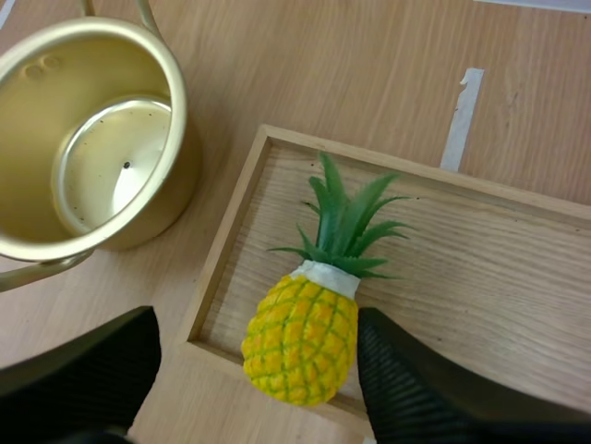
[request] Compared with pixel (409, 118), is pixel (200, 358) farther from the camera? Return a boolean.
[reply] false
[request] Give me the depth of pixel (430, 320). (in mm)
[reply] 214
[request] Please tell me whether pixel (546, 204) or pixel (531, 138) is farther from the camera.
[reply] pixel (531, 138)
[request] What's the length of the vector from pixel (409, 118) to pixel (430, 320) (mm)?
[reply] 140
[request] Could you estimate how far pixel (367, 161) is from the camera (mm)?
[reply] 232
